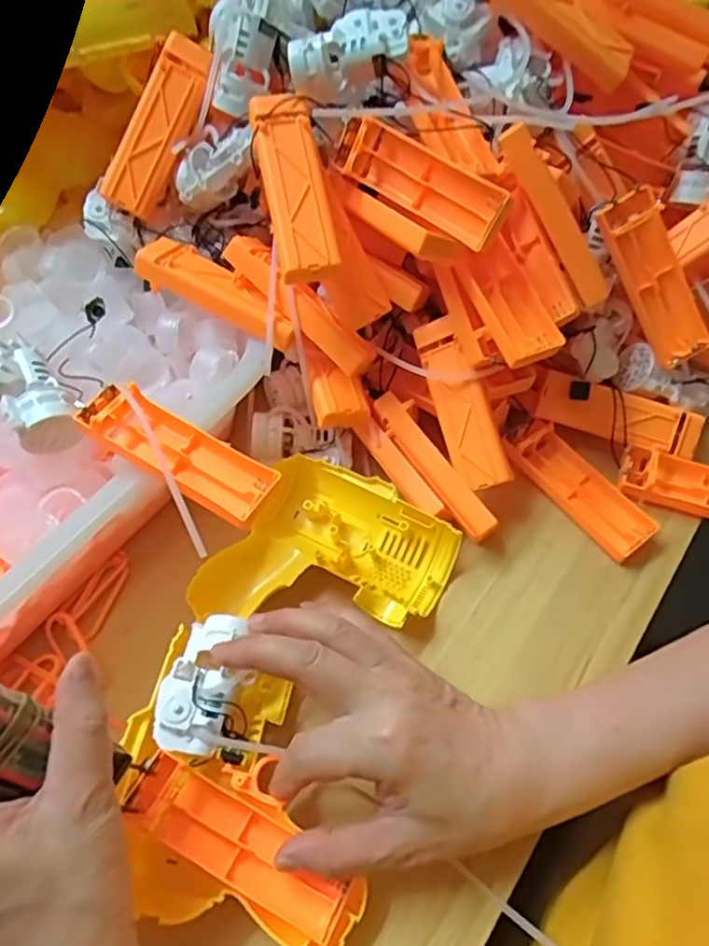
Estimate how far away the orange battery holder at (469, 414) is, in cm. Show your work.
Endpoints: (432, 322), (489, 487)
True size: about 10.9 cm
Apparent size = sqrt((489 - 432)^2 + (487 - 322)^2) = 175 px
Focal length: about 640 px
Distance from the camera = focal length * true size / apparent size = 640 * 10.9 / 175 = 39.9 cm
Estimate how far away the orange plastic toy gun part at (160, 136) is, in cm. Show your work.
Endpoints: (199, 44), (123, 211)
True size: about 11.5 cm
Apparent size = sqrt((199 - 123)^2 + (211 - 44)^2) = 183 px
Distance from the camera = focal length * true size / apparent size = 640 * 11.5 / 183 = 40.2 cm
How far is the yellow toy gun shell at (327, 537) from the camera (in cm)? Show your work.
Endpoints: (197, 569), (449, 581)
True size: about 15.2 cm
Apparent size = sqrt((449 - 197)^2 + (581 - 569)^2) = 252 px
Distance from the camera = focal length * true size / apparent size = 640 * 15.2 / 252 = 38.6 cm
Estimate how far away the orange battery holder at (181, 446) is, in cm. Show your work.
Endpoints: (91, 400), (261, 502)
True size: about 10.3 cm
Apparent size = sqrt((261 - 91)^2 + (502 - 400)^2) = 198 px
Distance from the camera = focal length * true size / apparent size = 640 * 10.3 / 198 = 33.3 cm
